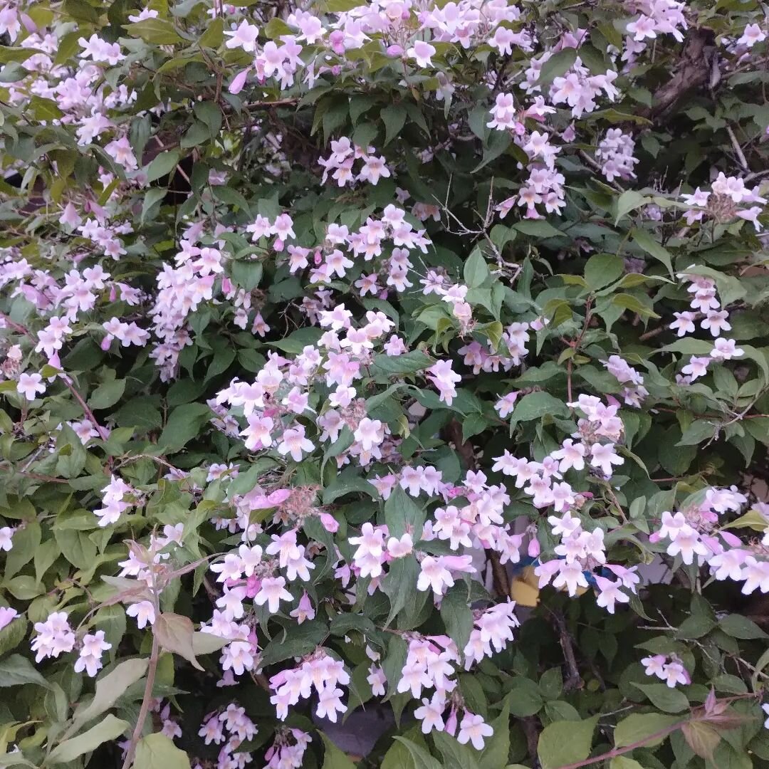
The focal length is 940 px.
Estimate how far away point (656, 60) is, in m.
0.99
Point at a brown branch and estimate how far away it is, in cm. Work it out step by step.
Pixel: (684, 75)
Opposite edges: (654, 122), (713, 32)
Size in the image = sqrt((713 - 654)**2 + (122 - 32)**2) = 108 px
Physical size ~ 11.0 cm
Distance from the camera = focal length * physical size / size in the image = 940 * 11.0 / 108 = 95.7 cm
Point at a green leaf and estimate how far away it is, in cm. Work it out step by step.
Pixel: (111, 689)
Opposite edges: (73, 723), (146, 657)
Size in the image = sqrt((146 - 73)**2 + (723 - 657)**2) = 98 px
Physical size ~ 6.9 cm
Distance from the camera = focal length * physical size / size in the image = 940 * 6.9 / 98 = 66.2 cm
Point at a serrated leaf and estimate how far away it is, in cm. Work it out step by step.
Pixel: (90, 740)
Opposite edges: (46, 759), (127, 728)
Size in the image = sqrt((127 - 46)**2 + (759 - 728)**2) = 87 px
Physical size ~ 6.1 cm
Distance from the camera = focal length * physical size / size in the image = 940 * 6.1 / 87 = 65.9 cm
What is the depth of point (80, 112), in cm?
92.6
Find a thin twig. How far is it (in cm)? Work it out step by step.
Pixel: (567, 654)
Opposite edges: (557, 611), (576, 688)
Size in the image = sqrt((576 - 557)**2 + (688 - 611)**2) = 79 px
Physical size ~ 7.9 cm
Distance from the camera = focal length * physical size / size in the image = 940 * 7.9 / 79 = 94.0 cm
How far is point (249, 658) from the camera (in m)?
0.75
